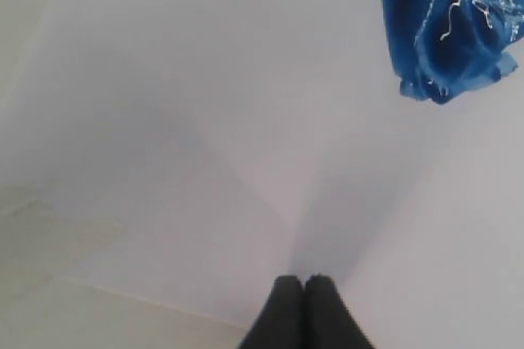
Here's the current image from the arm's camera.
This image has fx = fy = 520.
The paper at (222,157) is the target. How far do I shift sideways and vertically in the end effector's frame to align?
Left by 1.8cm, up by 3.4cm

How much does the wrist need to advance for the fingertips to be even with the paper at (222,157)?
~1.3cm

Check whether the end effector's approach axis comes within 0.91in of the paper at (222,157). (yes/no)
No

